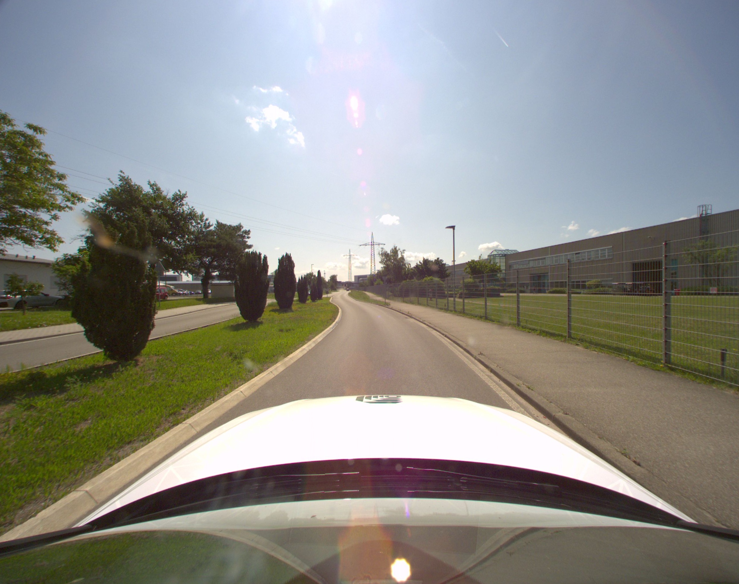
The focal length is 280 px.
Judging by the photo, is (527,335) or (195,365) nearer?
(195,365)

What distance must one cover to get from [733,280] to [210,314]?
21.3 metres

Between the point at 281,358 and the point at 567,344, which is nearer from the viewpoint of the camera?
the point at 281,358

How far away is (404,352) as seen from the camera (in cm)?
697

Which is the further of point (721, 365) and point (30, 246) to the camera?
point (30, 246)

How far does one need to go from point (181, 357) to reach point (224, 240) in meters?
33.6

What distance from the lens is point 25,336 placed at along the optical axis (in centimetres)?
933

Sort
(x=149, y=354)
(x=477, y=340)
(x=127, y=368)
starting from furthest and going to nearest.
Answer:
(x=477, y=340) > (x=149, y=354) > (x=127, y=368)

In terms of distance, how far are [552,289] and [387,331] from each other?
5.57m

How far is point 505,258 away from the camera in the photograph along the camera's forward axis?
262 ft

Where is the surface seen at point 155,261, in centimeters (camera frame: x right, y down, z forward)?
(-2329, -305, 2939)

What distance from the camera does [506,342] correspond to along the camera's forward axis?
7283 mm

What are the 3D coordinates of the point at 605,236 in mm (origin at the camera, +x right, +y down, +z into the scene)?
(40104, -9256, 48094)

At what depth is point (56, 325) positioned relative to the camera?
11541 mm

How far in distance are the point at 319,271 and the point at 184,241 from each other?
17026 millimetres

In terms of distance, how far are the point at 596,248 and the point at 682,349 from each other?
185 ft

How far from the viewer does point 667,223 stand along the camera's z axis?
129 ft

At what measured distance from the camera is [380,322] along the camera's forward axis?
44.4 feet

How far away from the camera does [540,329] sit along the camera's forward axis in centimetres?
844

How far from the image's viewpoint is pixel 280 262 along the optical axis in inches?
763

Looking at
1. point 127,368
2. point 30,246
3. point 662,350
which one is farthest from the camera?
point 30,246

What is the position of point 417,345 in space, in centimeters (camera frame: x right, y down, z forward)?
(120, 152, 781)

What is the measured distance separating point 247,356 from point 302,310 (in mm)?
14276
